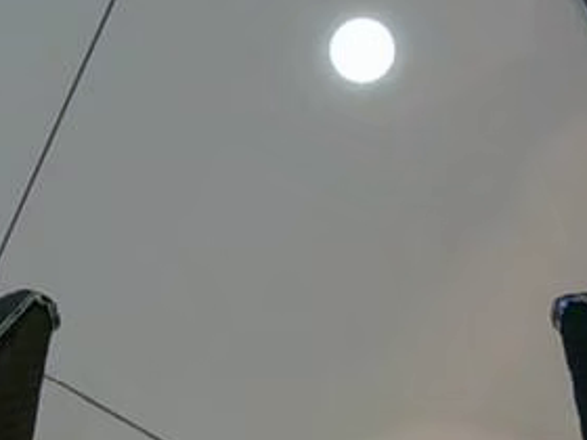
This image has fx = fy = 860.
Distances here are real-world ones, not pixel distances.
Can you estimate how far the point at (579,5) is from the point at (409,183)?

174 millimetres

Can you estimate how far the point at (386,225) is from the point at (384,246)?

19 millimetres

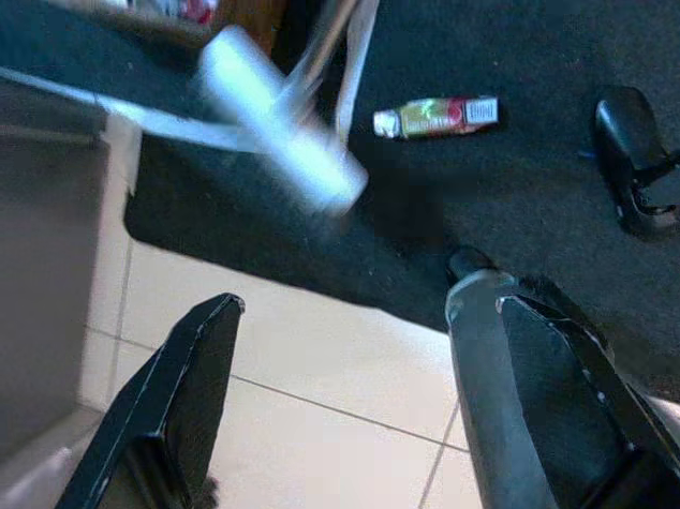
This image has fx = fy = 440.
Can you estimate how far the point at (486,71) is from the point at (652,54)?

196 millimetres

Can you estimate how far the point at (645,78) is from the point at (349,443)?

655 millimetres

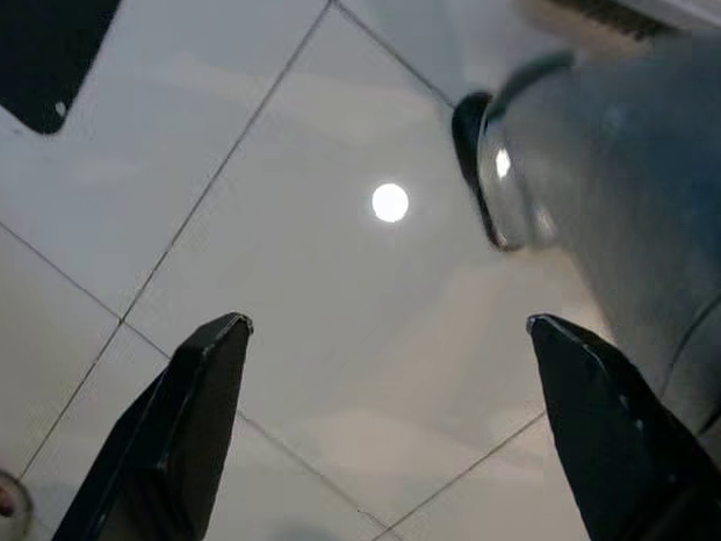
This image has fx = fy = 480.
Can you estimate how far the point at (481,237) is from the point at (506,435)?

306 millimetres

Can you estimate how far the point at (337,502) is from the point at (148,428)?

795 millimetres

